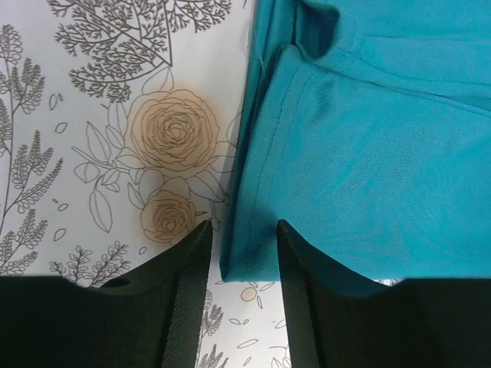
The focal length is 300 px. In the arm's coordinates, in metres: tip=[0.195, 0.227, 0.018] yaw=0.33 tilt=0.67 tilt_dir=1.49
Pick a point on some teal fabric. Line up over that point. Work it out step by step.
Teal fabric: at (365, 147)
Going straight down, the gripper lands at: (243, 226)
Gap right in the picture ≈ 0.068 m
Gap up in the picture ≈ 0.036 m
Picture right, in the arm's axes = (cos(yaw), sin(yaw)) = (cos(0.33), sin(0.33)) = (0.946, 0.324)
Picture up, in the arm's axes = (-sin(yaw), cos(yaw)) = (-0.324, 0.946)
Move = gap right · picture right + gap up · picture up = 0.068 · (0.946, 0.324) + 0.036 · (-0.324, 0.946) = (0.053, 0.056) m
Goal = tip + move = (0.195, 0.227) + (0.053, 0.056) = (0.248, 0.283) m
Length of the move = √(0.053² + 0.056²) = 0.077 m
Lined up already (within 0.02 m)? 0.077 ≥ 0.02, so no
